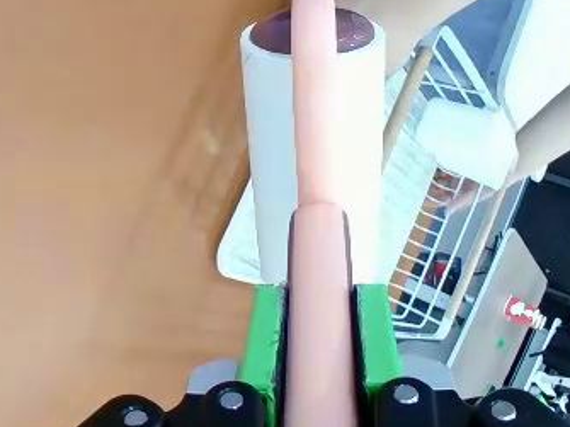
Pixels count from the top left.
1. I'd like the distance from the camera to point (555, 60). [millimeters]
1339 millimeters
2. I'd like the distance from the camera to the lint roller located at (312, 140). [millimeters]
170 millimeters
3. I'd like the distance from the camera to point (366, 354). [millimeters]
132 millimeters
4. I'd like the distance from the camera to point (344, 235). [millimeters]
167 millimeters
